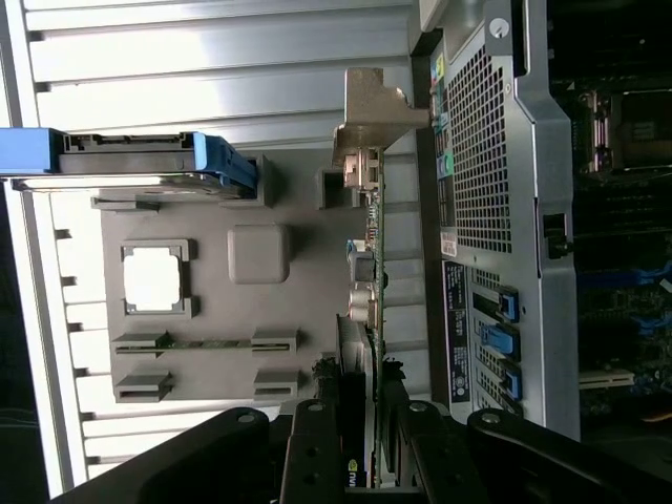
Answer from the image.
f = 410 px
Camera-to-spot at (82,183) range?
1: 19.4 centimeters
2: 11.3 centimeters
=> 1
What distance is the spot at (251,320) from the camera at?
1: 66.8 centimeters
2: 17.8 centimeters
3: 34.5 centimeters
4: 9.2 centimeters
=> 3
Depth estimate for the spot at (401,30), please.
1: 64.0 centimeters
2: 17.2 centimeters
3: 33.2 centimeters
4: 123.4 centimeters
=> 3
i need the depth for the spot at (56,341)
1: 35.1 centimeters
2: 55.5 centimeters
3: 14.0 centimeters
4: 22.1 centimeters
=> 1
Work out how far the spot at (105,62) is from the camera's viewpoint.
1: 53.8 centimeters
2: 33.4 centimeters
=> 2
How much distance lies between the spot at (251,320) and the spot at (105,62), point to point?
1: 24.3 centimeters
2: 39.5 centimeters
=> 1
